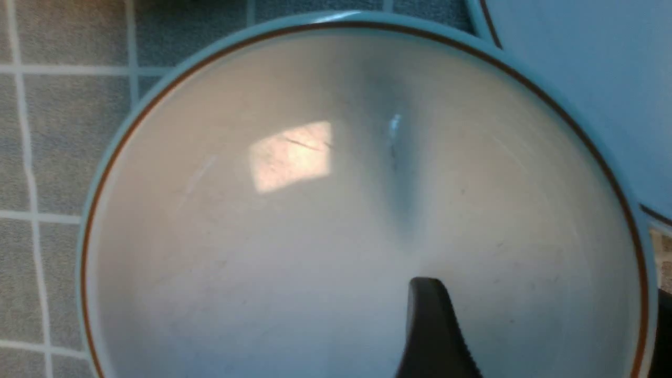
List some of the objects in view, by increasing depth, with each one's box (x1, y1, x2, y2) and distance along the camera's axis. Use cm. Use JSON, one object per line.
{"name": "white plate", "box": [470, 0, 672, 225], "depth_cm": 11.2}
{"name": "white plate", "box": [80, 12, 656, 378], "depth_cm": 12.2}
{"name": "gray checkered cloth", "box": [0, 0, 471, 378], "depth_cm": 14.2}

